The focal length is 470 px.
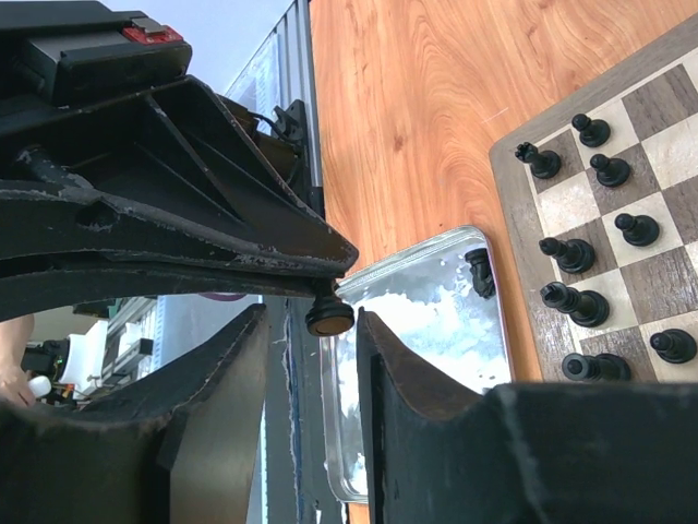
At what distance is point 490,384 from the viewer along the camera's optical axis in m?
0.308

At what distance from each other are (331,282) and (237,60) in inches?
29.78

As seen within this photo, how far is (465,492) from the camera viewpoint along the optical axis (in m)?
0.042

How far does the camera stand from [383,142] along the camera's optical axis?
1.522ft

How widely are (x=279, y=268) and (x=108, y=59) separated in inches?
2.77

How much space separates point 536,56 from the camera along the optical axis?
0.346m

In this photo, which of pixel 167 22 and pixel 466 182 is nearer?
pixel 466 182

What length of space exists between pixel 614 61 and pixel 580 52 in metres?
0.027

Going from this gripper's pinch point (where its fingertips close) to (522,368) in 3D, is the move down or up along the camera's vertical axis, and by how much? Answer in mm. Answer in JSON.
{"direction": "down", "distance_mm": 50}

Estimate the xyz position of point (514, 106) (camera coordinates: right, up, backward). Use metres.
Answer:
(0.123, 0.116, -0.352)

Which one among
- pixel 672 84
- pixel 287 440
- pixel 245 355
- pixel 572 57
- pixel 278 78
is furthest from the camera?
pixel 278 78

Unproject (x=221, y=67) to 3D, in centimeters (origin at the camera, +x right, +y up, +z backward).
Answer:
(-22.2, 33.9, -80.3)

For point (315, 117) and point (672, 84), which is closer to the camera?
point (672, 84)

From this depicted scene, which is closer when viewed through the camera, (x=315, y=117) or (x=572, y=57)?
(x=572, y=57)

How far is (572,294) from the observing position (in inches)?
9.01

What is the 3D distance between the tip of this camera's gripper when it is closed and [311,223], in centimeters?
3.0

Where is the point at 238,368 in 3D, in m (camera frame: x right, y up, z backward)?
(-0.023, -0.022, -0.097)

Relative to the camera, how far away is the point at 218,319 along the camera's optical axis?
660 mm

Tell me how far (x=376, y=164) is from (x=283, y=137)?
177 millimetres

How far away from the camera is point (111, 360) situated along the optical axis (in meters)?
0.981

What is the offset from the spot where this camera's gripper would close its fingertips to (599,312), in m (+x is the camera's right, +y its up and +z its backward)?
(0.139, -0.009, -0.094)

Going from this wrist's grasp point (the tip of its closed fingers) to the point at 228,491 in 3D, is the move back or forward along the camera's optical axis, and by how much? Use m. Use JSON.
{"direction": "back", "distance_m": 0.062}

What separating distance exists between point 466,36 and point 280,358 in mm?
362

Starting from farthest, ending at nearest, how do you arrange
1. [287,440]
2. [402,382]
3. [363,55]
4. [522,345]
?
[363,55]
[287,440]
[522,345]
[402,382]

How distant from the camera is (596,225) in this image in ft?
0.853

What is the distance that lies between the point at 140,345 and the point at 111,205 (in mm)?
823

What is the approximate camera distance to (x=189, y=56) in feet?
0.467
